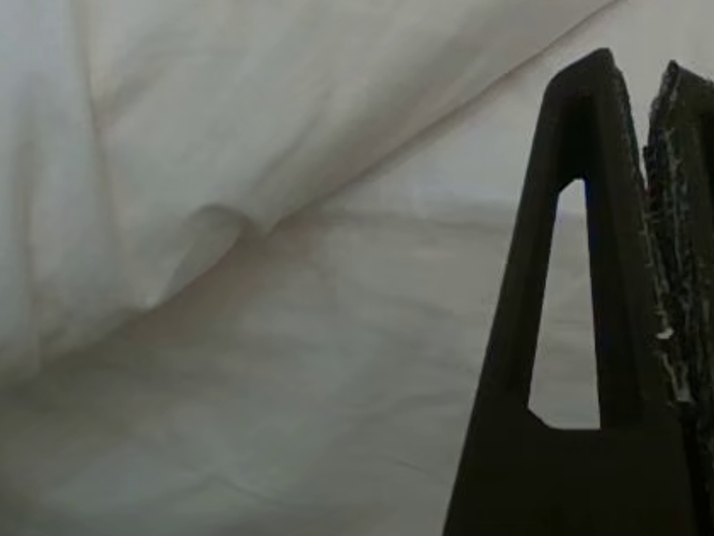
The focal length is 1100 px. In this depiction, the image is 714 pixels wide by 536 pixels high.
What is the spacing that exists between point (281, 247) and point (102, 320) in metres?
0.06

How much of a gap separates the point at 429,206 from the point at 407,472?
118mm

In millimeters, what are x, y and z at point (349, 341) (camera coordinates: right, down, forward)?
(-2, 25, 390)

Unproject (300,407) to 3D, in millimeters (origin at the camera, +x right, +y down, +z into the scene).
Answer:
(-19, 49, 411)

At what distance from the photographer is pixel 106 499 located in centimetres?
45.1

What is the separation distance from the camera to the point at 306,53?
0.33 m

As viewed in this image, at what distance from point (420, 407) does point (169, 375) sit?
8.9 centimetres

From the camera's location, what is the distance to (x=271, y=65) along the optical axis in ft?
1.07

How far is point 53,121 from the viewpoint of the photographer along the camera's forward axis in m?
0.32

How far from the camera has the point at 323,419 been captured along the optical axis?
0.41 m

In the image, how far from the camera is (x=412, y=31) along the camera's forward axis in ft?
1.09

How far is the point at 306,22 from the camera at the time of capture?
1.077 ft

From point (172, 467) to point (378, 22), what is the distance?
19.4cm

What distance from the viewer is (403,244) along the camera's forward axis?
365 millimetres

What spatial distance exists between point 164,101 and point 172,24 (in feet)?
0.07

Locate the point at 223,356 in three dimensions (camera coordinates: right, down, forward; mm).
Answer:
(-45, 30, 404)

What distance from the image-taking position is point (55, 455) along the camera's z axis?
0.44 m
